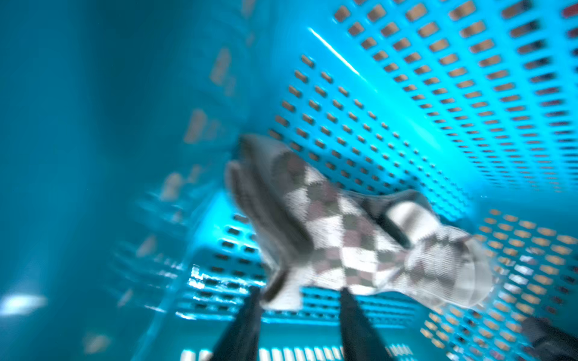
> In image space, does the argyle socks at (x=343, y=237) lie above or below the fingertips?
above
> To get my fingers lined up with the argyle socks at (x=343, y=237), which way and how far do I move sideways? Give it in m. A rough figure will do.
0.03m right
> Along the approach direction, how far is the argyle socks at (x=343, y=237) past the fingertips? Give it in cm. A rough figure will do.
4cm
